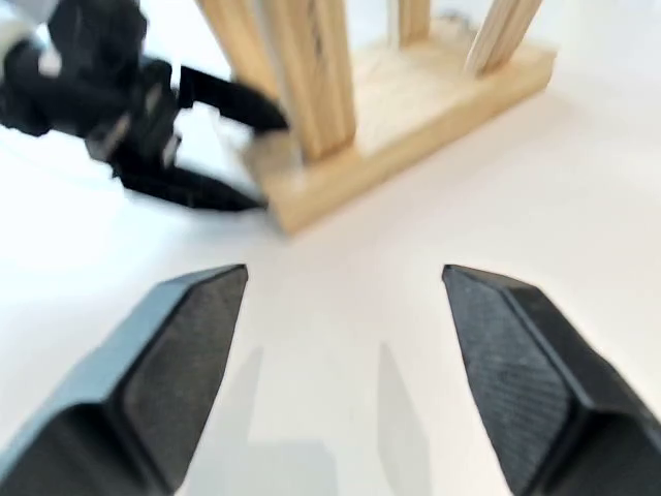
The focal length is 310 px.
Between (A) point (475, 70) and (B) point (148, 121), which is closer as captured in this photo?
(B) point (148, 121)

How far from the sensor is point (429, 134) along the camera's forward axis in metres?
0.213

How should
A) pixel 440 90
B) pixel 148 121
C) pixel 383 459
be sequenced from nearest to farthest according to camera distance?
pixel 383 459 → pixel 148 121 → pixel 440 90

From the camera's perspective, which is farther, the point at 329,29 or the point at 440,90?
the point at 440,90

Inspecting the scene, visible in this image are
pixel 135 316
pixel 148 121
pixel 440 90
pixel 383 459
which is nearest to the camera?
pixel 135 316

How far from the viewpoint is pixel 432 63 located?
0.810 ft

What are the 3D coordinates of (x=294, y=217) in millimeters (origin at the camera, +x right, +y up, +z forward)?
(-25, 29, 198)

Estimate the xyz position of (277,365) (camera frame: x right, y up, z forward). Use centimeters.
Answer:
(-3.0, -5.2, 16.1)

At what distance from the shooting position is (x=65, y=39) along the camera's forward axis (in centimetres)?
15.1

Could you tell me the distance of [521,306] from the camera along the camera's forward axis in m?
0.064

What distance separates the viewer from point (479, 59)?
0.217 metres

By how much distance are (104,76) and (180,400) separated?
6.97 inches

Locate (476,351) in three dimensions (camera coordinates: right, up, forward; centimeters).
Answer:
(3.6, -2.2, 7.9)

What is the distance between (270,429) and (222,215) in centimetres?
12.7

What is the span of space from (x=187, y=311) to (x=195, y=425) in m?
0.026

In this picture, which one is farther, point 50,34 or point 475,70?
point 475,70

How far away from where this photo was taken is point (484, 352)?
75mm

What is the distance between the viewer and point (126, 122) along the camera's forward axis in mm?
165

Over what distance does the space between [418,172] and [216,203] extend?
0.137 m

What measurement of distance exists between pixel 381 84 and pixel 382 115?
0.043 metres

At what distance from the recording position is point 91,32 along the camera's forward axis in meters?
0.146

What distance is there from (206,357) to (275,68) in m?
0.141

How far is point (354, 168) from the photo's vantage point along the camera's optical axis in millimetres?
197
